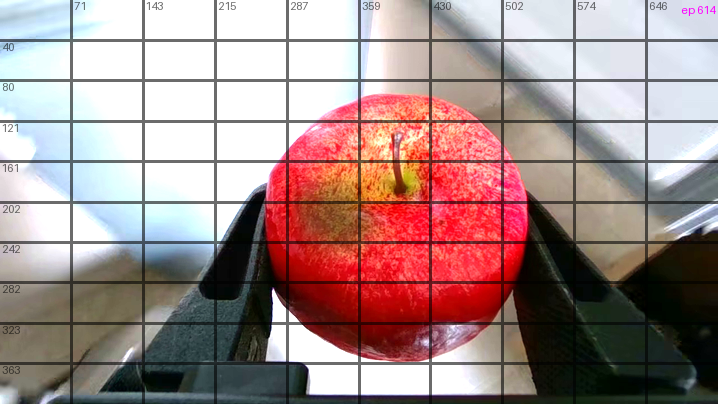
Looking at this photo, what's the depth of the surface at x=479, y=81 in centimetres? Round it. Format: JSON {"result_cm": 113}
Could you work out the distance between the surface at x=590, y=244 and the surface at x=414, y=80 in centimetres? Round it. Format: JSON {"result_cm": 81}
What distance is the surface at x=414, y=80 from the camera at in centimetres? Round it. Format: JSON {"result_cm": 99}
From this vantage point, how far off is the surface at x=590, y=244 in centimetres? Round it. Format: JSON {"result_cm": 119}
